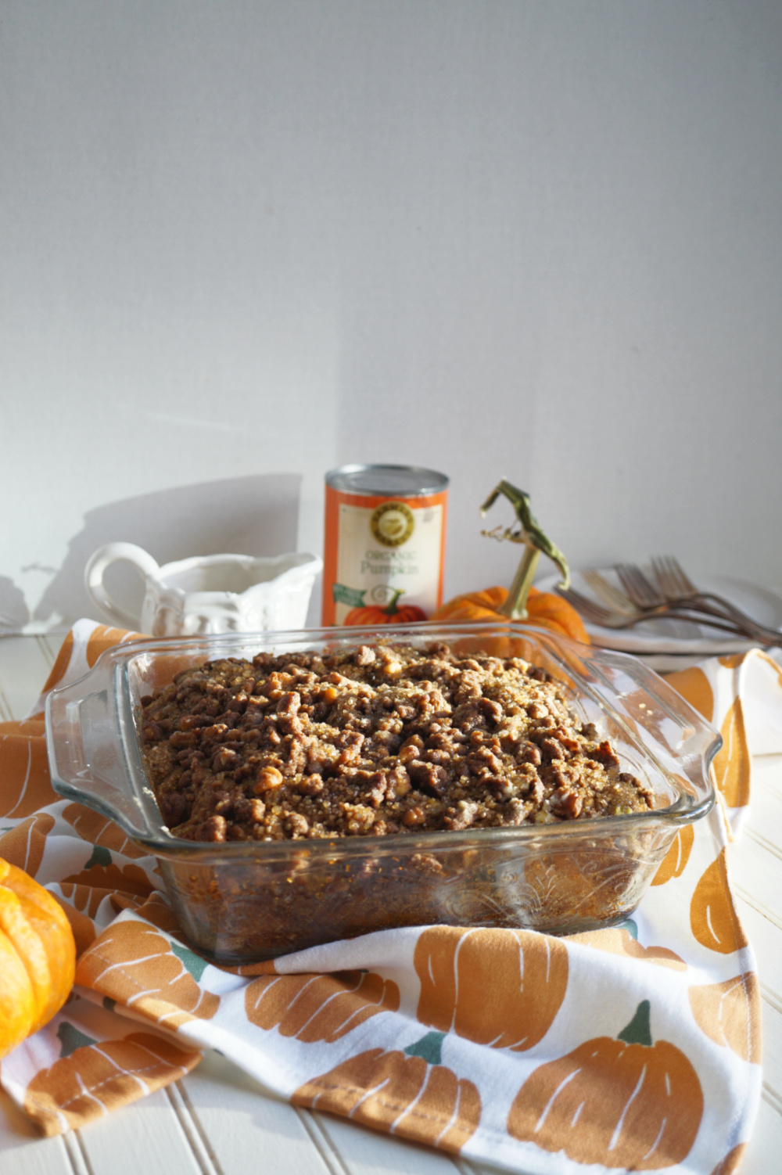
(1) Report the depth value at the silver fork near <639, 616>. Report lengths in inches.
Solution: Estimated at 37.3 inches.
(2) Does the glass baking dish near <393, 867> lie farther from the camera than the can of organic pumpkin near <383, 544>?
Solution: no
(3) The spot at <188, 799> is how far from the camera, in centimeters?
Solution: I'd say 64.5 centimeters.
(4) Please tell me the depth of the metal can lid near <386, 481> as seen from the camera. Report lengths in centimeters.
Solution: Maybe 90.2 centimeters.
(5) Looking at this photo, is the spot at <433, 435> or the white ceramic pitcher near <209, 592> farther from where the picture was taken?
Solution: That's the spot at <433, 435>.
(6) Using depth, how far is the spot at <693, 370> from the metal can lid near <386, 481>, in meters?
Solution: It's about 0.251 meters.
